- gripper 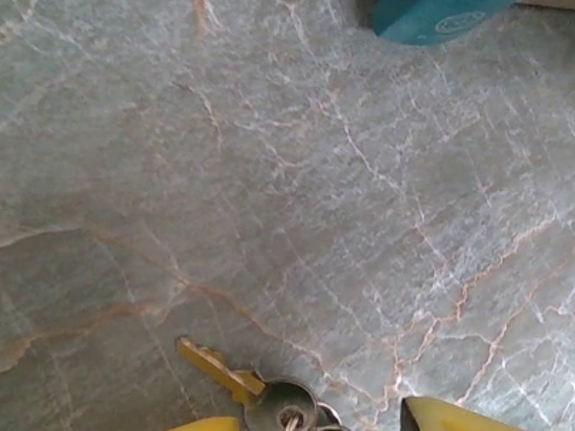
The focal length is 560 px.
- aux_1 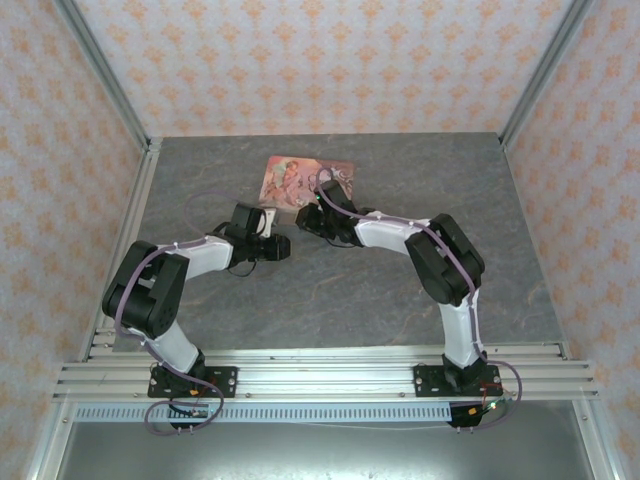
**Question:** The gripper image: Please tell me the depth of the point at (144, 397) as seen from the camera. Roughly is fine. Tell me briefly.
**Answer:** 0.10 m.

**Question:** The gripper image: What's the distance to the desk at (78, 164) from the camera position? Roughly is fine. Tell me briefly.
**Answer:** About 0.10 m.

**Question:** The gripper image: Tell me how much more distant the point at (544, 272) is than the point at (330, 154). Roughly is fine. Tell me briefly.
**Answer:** Around 0.02 m, I think.

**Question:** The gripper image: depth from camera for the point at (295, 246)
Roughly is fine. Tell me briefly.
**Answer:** Roughly 0.12 m.

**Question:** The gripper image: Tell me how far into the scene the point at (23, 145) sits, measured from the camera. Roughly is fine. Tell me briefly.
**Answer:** Roughly 0.10 m.

